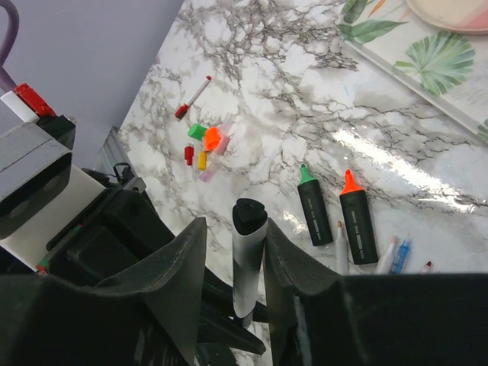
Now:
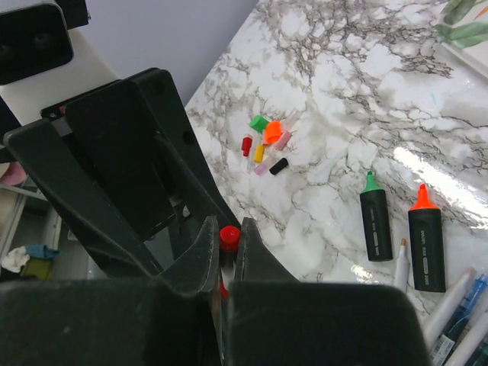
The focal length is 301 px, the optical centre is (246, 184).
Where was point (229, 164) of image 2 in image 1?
[175, 175]
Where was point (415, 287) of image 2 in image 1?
[355, 262]
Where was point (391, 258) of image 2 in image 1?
[332, 240]
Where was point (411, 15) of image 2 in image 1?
[318, 16]
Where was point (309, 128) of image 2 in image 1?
[245, 130]
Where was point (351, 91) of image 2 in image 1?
[276, 91]
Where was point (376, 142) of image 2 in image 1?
[304, 136]
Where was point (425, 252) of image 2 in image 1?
[357, 230]
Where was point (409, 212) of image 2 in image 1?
[340, 196]
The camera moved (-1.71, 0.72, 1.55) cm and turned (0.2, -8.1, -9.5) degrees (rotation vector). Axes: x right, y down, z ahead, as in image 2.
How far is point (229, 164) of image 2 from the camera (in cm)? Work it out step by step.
In image 1: (175, 175)
Lens distortion: small
With the camera's turn undone = (175, 175) rotated by (-0.2, 8.1, 9.5) degrees = (221, 168)
Parallax in x = 221 − 229 = -8 px, too small to triangulate
Estimated depth ≈ 56.5 cm
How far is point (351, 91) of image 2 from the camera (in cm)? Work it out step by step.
In image 1: (276, 91)
Lens distortion: small
With the camera's turn undone = (276, 91) rotated by (-0.2, 8.1, 9.5) degrees = (335, 100)
Parallax in x = 335 − 351 = -16 px
Pixels from centre = 335 − 246 = 89 px
Depth = (focal length × move right − pixels from centre × move ahead) / parallax = (301 × (-1.71) − 89 × 1.55) / (-16) = (-514.71 − 137.95) / (-16) = -652.66 / (-16) = 40.8 cm
